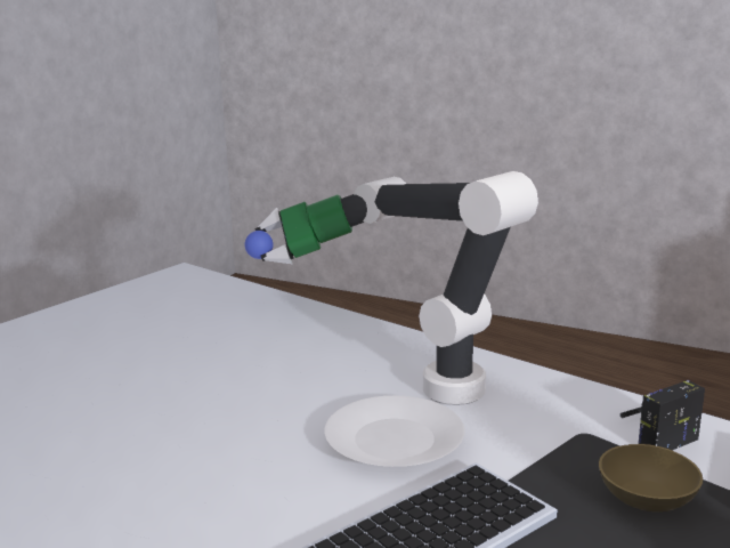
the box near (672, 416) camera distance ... 109.3 centimetres
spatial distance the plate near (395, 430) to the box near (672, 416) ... 36.2 centimetres
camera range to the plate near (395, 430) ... 116.7 centimetres
